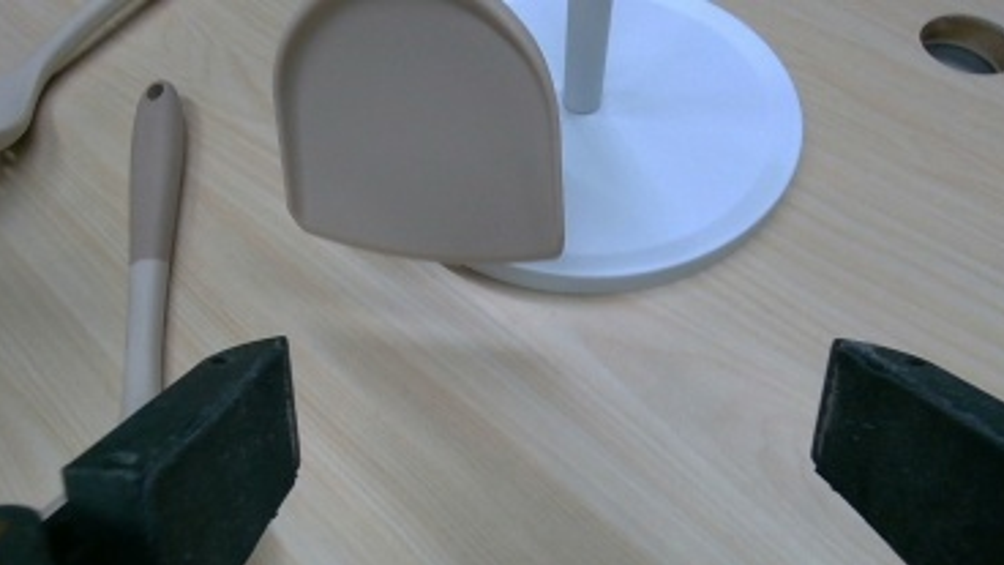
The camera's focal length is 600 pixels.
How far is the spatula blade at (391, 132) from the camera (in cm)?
18.8
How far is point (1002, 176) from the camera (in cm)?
27.4
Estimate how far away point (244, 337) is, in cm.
24.7
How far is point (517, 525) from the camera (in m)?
0.21
